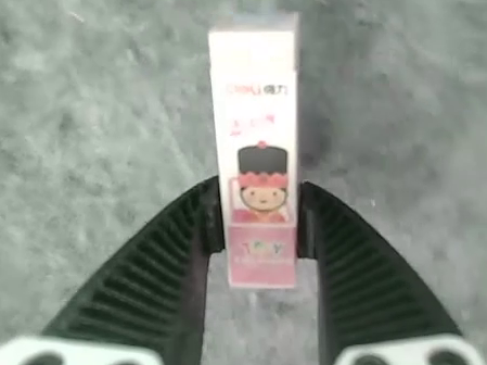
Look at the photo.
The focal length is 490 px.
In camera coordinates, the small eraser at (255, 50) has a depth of 9.9 centimeters.
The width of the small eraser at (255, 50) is 1.8 centimeters.
